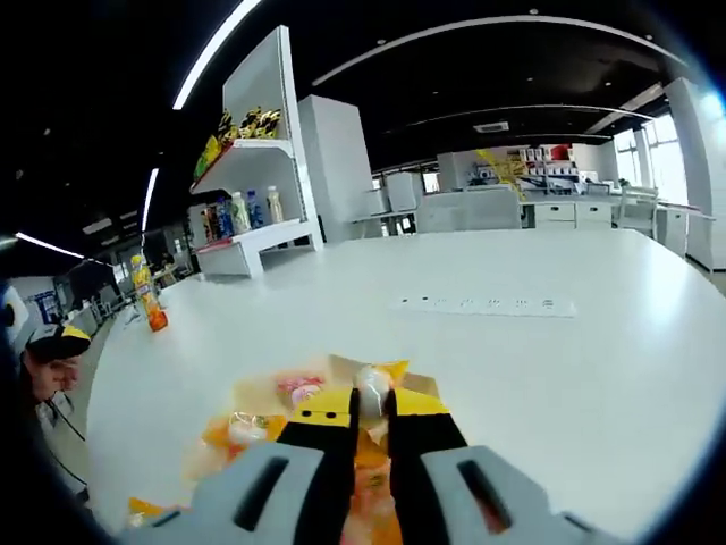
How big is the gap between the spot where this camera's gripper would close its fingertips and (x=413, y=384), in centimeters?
5.7

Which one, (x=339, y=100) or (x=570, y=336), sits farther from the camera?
(x=339, y=100)

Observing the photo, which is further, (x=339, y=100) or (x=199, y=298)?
(x=339, y=100)

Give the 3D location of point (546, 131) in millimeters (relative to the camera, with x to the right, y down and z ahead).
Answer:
(4397, -3608, 4061)

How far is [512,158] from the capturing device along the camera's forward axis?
18.760 feet

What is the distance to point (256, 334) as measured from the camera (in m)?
0.373

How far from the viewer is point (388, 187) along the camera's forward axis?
2.376m

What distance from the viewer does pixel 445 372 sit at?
0.706 feet

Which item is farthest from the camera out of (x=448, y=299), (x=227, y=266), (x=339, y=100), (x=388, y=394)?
(x=339, y=100)

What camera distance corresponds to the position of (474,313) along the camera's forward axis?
30.8cm

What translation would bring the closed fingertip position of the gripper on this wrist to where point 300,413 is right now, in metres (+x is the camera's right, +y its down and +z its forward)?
(-0.038, -0.004, -0.054)

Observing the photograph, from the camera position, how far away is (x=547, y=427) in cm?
11.6

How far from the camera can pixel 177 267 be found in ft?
14.452

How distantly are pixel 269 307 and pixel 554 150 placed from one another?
8361 mm

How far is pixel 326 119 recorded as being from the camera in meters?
2.603

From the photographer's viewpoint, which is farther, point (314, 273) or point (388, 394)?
point (314, 273)

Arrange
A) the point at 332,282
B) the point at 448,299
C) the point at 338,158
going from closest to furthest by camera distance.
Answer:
1. the point at 448,299
2. the point at 332,282
3. the point at 338,158

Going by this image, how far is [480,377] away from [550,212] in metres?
2.055

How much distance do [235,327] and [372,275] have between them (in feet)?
1.088

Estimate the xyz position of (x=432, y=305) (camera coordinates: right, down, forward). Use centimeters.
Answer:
(9.2, 5.1, 35.8)

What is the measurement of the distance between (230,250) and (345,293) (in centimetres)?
61.4

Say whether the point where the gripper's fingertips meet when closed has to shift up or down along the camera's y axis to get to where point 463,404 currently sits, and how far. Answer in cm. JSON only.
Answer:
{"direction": "down", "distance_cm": 5.7}

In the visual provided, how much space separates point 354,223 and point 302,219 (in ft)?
6.311

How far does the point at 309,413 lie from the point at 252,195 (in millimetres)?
1245

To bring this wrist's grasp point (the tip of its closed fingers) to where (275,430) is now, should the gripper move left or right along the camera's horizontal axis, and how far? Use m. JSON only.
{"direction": "left", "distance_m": 0.088}

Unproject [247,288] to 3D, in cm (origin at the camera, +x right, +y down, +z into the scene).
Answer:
(-39.6, 5.0, 68.2)

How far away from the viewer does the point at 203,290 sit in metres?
0.825
